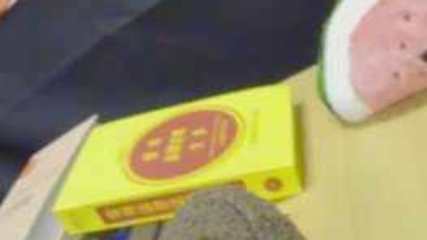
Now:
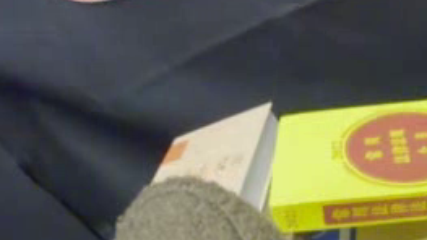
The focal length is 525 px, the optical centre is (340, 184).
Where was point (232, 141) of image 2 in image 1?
[61, 154]
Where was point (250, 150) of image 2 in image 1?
[66, 160]
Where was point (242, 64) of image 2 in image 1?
[93, 79]
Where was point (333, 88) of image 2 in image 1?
[175, 91]
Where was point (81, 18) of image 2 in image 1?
out of view
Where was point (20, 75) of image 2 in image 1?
out of view
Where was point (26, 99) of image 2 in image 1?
out of view
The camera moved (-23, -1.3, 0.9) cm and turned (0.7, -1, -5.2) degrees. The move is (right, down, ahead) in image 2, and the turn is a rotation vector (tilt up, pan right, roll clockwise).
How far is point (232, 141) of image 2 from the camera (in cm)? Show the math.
In image 1: (61, 154)
Lens distortion: too large to triangulate
Depth by eye ~ 65.5 cm
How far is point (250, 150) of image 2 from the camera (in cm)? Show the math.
In image 1: (66, 160)
Lens distortion: too large to triangulate
Depth by eye ~ 61.6 cm
